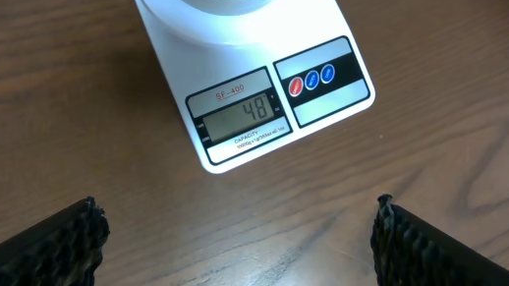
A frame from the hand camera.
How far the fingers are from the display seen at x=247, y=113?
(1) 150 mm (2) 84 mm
1
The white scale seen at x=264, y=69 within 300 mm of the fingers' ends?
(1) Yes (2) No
1
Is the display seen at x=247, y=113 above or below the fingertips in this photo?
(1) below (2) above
2
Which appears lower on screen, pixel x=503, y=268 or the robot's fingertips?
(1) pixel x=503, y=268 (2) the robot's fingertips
1
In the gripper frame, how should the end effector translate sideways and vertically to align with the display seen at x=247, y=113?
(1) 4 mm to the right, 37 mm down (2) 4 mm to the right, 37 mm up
1
